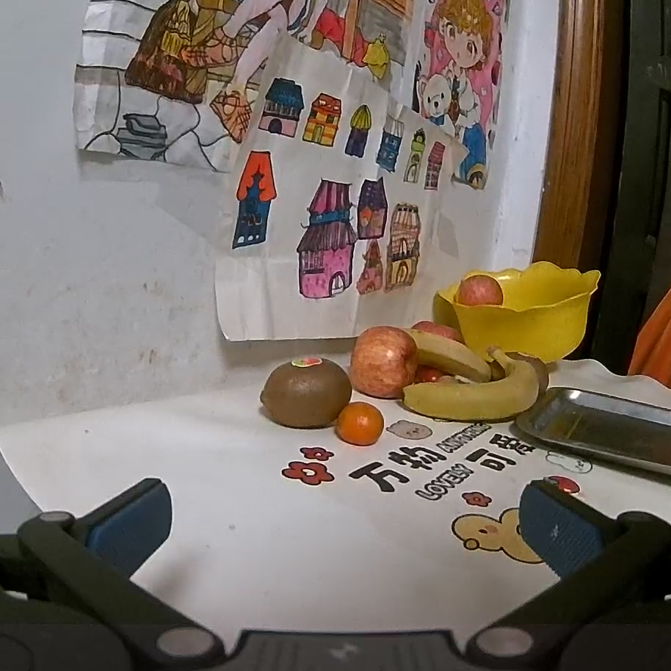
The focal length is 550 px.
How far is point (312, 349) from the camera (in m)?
0.534
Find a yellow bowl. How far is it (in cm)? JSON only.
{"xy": [532, 320], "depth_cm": 62.7}
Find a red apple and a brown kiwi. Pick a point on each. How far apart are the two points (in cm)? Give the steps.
Red apple: at (383, 360), depth ~ 48.3 cm
Brown kiwi: at (306, 394), depth ~ 38.6 cm
Difference across the image ~ 6.6 cm
Depth difference = 48.3 - 38.6 = 9.7 cm
Straight-line distance = sqrt(difference across the image**2 + depth difference**2) = sqrt(6.6**2 + 9.7**2) = 11.7 cm
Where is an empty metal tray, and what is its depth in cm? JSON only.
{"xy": [664, 442], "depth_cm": 46.3}
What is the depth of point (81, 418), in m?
0.336
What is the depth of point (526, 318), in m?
0.626
